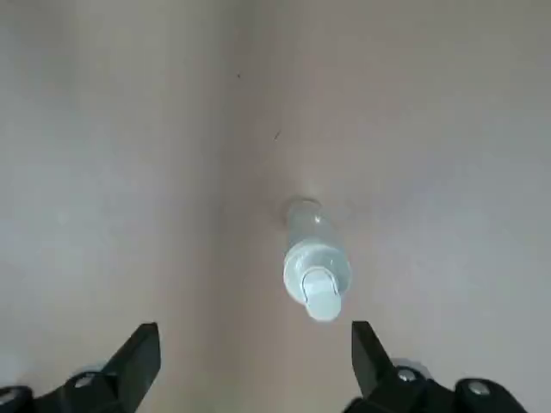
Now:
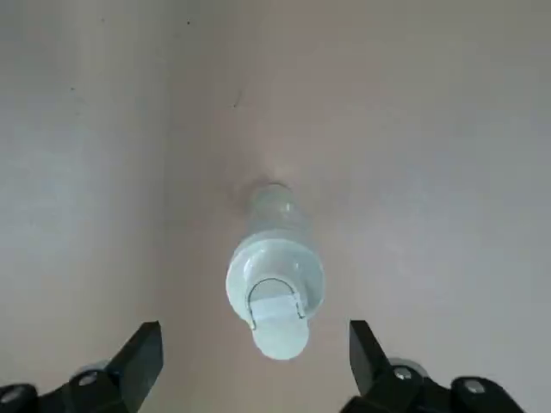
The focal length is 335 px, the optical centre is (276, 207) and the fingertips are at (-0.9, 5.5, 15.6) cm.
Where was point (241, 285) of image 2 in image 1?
[295, 275]
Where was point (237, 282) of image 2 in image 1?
[292, 274]
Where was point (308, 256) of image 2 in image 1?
[339, 256]
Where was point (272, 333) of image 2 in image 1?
[319, 302]
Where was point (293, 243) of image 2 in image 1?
[328, 247]
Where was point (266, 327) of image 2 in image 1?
[315, 299]
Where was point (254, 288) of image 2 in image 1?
[305, 276]
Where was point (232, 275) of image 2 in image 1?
[287, 270]
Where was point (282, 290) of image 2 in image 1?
[323, 276]
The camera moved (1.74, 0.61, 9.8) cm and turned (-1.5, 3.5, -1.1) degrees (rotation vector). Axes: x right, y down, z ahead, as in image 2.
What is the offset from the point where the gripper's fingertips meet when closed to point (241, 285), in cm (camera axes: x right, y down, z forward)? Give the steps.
In image 1: (295, 275)
Lens distortion: small
With the camera's turn undone = (295, 275) rotated by (1.5, -3.5, 1.1) degrees = (273, 266)
Disparity in x = 273 - 241 = 32 px
Pixels from centre = 273 - 276 = -3 px
Depth = (focal length * move right - pixels from centre * move ahead) / disparity = (335 * 1.74 - (-3) * 9.8) / 32 = (582.9 - (-29.4)) / 32 = 612.3 / 32 = 19.1 cm
Right of the camera = (x - centre x) * depth / focal length = (241 - 276) * 19.1 / 335 = -2.0 cm
Down from the camera = (y - centre y) * depth / focal length = (285 - 207) * 19.1 / 335 = 4.4 cm
Offset = (right, down, depth) - fingertips = (-2.0, 4.4, 19.1) - (-0.9, 5.5, 15.6) = (-1.1, -1.1, 3.5) cm
Between the fingers? no
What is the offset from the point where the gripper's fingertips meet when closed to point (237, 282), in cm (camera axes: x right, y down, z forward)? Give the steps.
In image 1: (292, 274)
Lens distortion: small
With the camera's turn undone = (292, 274) rotated by (1.5, -3.5, 1.1) degrees = (270, 265)
Disparity in x = 270 - 237 = 33 px
Pixels from centre = 270 - 276 = -6 px
Depth = (focal length * move right - pixels from centre * move ahead) / disparity = (335 * 1.74 - (-6) * 9.8) / 33 = (582.9 - (-58.8)) / 33 = 641.7 / 33 = 19.4 cm
Right of the camera = (x - centre x) * depth / focal length = (237 - 276) * 19.4 / 335 = -2.3 cm
Down from the camera = (y - centre y) * depth / focal length = (282 - 207) * 19.4 / 335 = 4.3 cm
Offset = (right, down, depth) - fingertips = (-2.3, 4.3, 19.4) - (-0.9, 5.5, 15.6) = (-1.4, -1.2, 3.8) cm
Between the fingers? no
